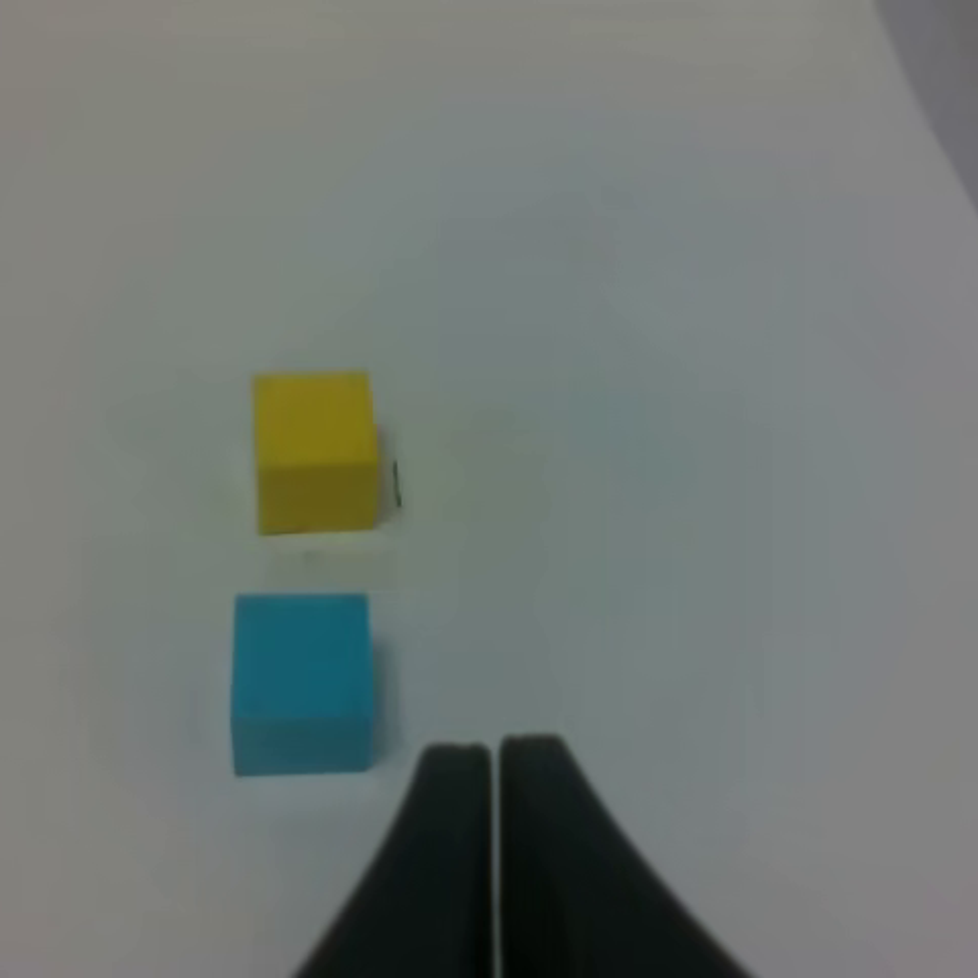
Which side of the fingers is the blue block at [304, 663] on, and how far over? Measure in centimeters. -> left: 4.0 cm
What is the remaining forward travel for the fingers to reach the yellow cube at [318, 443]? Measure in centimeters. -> ~26.7 cm
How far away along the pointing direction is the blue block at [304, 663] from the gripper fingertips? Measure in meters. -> ~0.200 m
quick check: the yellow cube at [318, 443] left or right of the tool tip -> left
